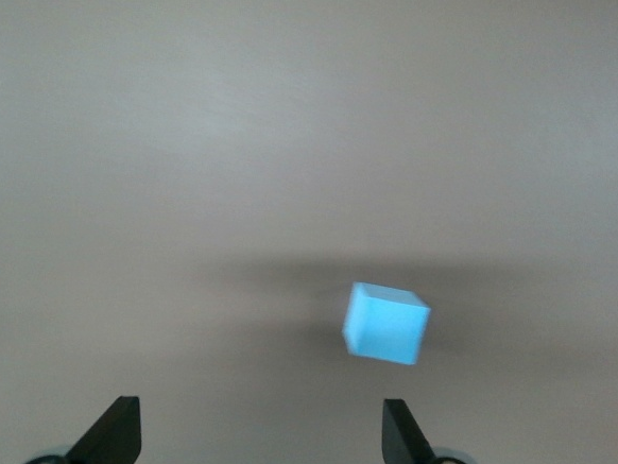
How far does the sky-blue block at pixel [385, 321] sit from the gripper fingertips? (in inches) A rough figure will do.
10

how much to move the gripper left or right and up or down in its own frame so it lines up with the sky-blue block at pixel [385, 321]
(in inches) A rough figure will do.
right by 4, then down by 1

